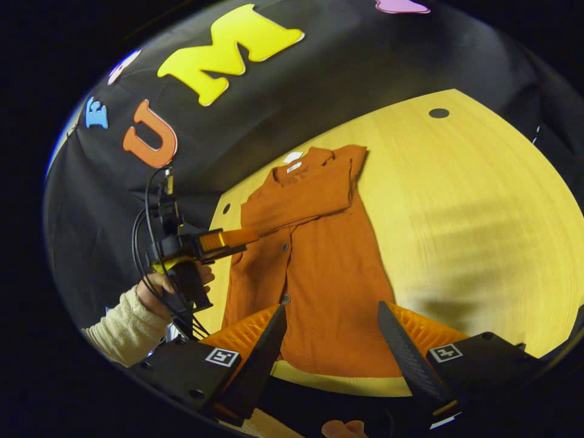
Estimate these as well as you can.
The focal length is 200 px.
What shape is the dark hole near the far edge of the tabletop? Round, looking like an oval
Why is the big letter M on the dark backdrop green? It isn't green; the M is yellow.
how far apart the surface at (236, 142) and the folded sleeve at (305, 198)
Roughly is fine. Around 15 inches.
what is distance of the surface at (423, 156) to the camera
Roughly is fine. Around 12 inches.
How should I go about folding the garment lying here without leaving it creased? Lay both sleeves flat across the front, smooth the fabric outward, then fold it gently from the bottom up.
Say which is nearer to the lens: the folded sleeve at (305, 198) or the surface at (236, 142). The folded sleeve at (305, 198).
